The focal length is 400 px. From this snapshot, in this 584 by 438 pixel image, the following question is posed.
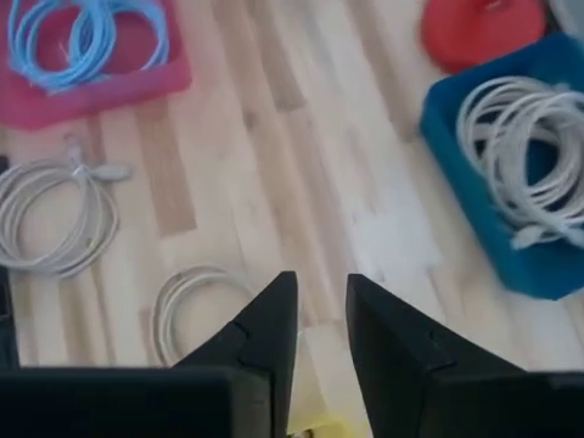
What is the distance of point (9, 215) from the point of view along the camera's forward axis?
0.465 meters

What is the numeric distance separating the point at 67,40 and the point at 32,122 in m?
0.128

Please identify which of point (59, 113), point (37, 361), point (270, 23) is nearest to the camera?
point (37, 361)

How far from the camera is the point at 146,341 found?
0.443m

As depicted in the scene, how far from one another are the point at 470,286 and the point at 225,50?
42.5 centimetres

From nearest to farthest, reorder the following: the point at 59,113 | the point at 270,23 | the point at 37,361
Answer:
the point at 37,361, the point at 59,113, the point at 270,23

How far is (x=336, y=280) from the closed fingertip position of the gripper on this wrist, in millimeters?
352

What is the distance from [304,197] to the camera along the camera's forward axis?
47.7cm

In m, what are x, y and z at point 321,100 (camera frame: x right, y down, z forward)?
(0.038, -0.151, 0.504)

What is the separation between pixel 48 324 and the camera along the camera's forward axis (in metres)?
0.448

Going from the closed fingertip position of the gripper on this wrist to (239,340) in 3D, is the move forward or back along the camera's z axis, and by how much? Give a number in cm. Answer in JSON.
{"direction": "back", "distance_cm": 4.2}

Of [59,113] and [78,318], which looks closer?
[78,318]

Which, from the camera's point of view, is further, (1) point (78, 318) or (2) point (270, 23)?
(2) point (270, 23)

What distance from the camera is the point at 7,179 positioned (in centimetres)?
47.6

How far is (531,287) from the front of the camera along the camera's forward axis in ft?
1.281

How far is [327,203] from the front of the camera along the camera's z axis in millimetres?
475

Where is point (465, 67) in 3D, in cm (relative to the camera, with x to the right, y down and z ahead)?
(21.4, -18.7, 48.9)

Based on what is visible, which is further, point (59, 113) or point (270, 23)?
point (270, 23)

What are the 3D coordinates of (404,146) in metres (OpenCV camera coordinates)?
(0.139, -0.089, 0.489)

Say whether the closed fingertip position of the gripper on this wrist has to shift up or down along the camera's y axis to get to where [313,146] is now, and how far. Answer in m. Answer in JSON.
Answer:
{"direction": "up", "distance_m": 0.109}

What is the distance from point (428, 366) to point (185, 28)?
1.881ft

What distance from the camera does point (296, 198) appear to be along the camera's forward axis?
1.564 ft

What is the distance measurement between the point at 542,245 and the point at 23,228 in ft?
2.022

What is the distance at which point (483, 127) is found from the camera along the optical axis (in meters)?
0.467

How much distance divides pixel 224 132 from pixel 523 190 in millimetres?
346

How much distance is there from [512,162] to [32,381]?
0.460 meters

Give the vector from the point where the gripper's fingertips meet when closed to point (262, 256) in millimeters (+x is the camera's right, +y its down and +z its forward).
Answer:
(-44, 24, 353)
